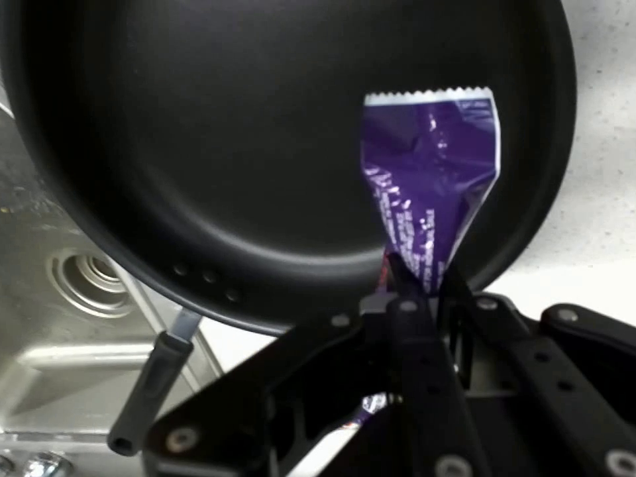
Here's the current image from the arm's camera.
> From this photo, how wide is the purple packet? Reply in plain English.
The purple packet is approximately 4 cm in width.
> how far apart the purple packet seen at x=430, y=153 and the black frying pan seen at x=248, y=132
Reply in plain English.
Between the purple packet and the black frying pan, the distance is 18 cm.
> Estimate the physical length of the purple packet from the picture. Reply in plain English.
The object referred to as the purple packet is roughly 6 cm long.
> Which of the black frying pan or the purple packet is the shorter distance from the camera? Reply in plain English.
The nearer to the camera, of the black frying pan and the purple packet, is the purple packet.
